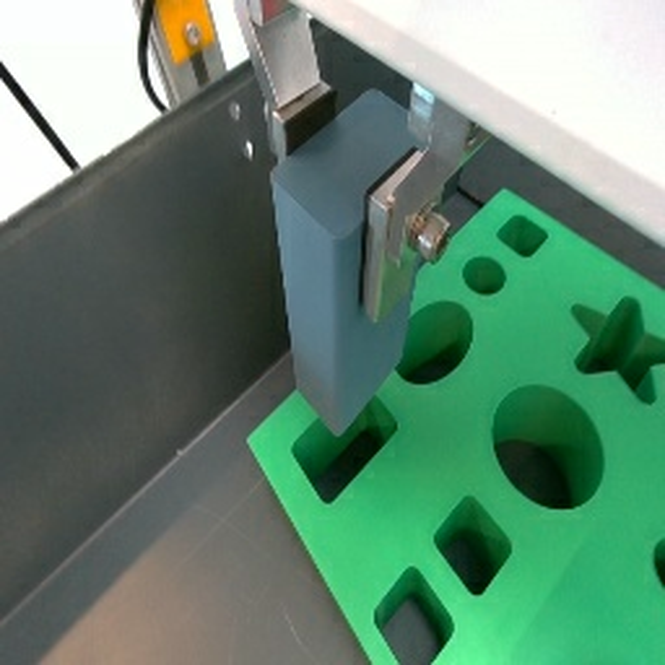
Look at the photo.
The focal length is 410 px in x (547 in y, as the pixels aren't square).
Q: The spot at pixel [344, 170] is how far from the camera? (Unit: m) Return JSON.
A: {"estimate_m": 0.126}
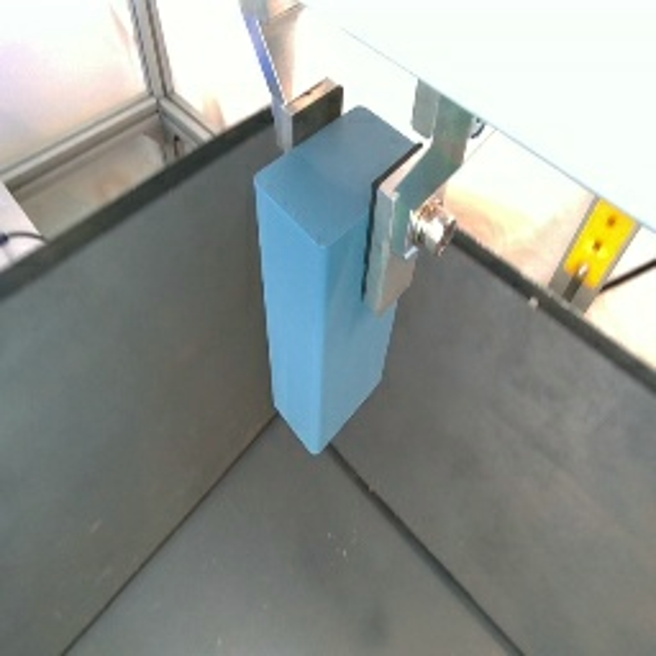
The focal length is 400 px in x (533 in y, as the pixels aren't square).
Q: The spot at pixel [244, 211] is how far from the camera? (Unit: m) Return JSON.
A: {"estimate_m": 0.425}
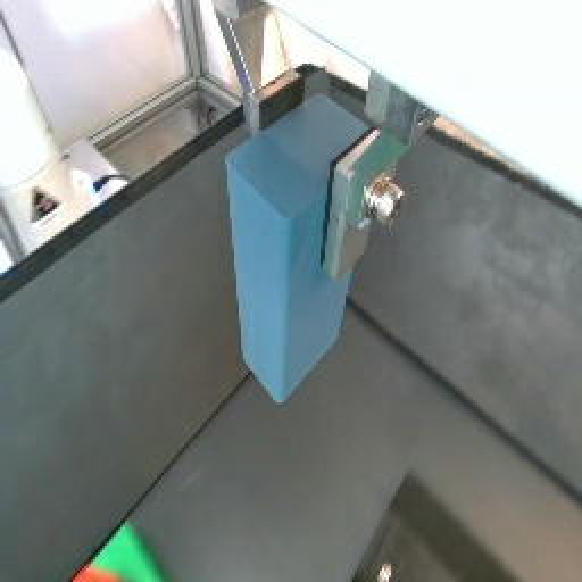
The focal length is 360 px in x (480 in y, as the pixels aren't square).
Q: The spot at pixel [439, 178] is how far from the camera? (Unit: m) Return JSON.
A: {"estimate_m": 0.468}
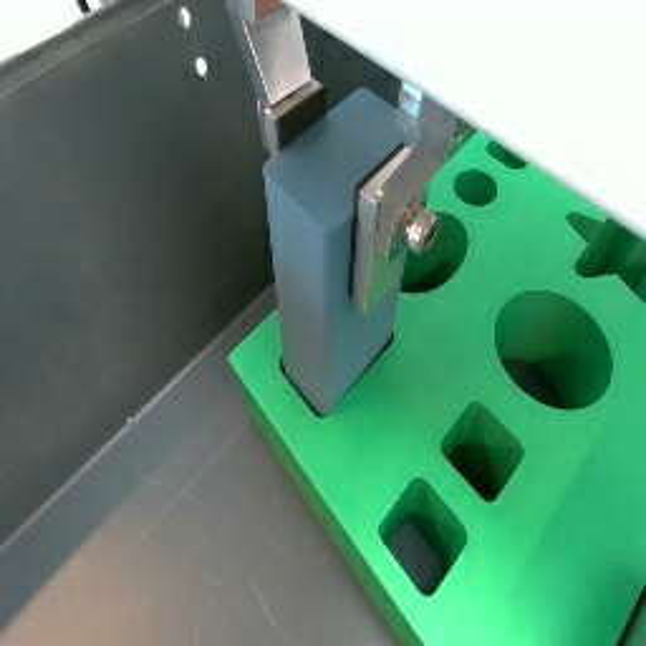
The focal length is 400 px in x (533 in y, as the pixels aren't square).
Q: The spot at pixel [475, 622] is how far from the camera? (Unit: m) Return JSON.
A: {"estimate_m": 0.141}
